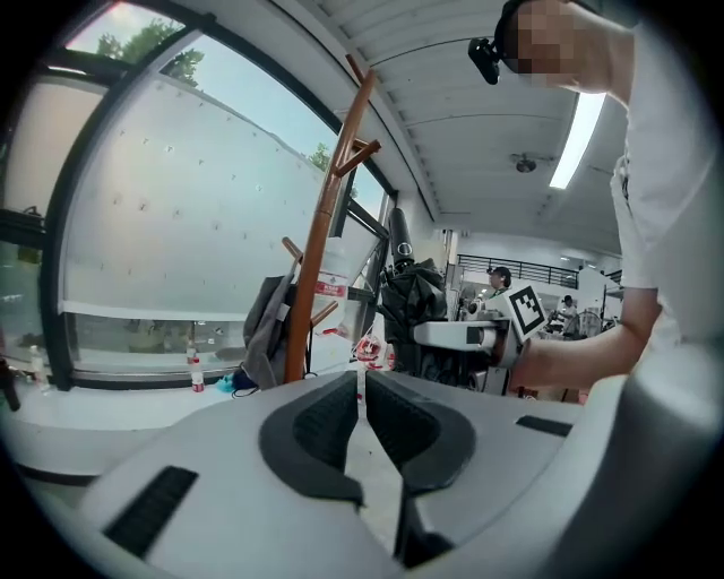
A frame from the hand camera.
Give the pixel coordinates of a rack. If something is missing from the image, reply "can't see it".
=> (320, 231)
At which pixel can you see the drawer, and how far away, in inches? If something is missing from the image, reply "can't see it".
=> can't see it
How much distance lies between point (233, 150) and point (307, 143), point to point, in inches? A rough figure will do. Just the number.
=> 23
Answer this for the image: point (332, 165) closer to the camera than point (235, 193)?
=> yes
